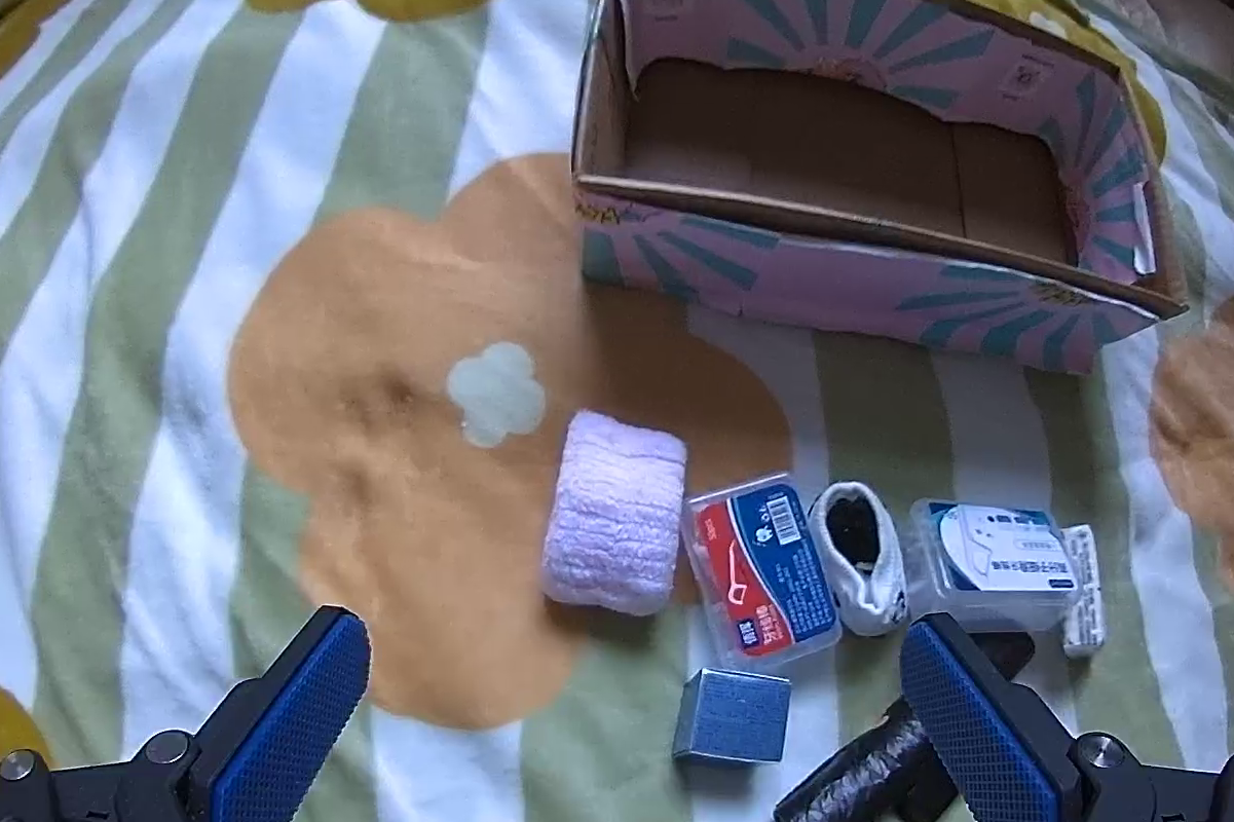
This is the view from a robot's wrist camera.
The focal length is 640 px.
How long is the pink plush towel in reality?
[a] 10.7 cm [b] 3.6 cm [c] 5.2 cm [d] 7.5 cm
Answer: d
Could you tell me whether the pink plush towel would fit into a gap 2 cm wide?
[a] Yes [b] No
Answer: b
From the camera, how far is the blue box seen at (731, 717)?
[a] 2.4 cm [b] 10.6 cm [c] 22.3 cm [d] 5.0 cm
Answer: c
Depth of the cardboard box seen at (805, 143) from the viewer?
[a] 34.3 cm [b] 23.7 cm
Answer: a
The striped floral blanket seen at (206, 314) — depth?
[a] 7.7 cm [b] 14.6 cm [c] 4.1 cm [d] 27.6 cm
Answer: d
